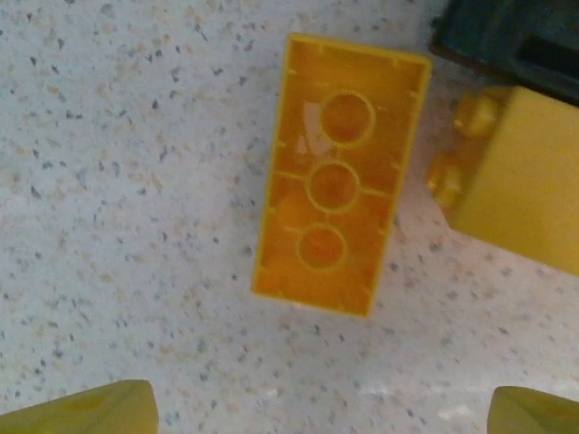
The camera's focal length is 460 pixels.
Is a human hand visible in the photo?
No, it is not.
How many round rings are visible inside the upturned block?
There are three round rings inside the upturned block.
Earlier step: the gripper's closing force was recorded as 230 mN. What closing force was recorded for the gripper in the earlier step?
The recorded closing force was 230 mN.
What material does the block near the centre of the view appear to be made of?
Plastic
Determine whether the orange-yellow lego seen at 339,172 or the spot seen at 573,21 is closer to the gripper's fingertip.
The orange-yellow lego
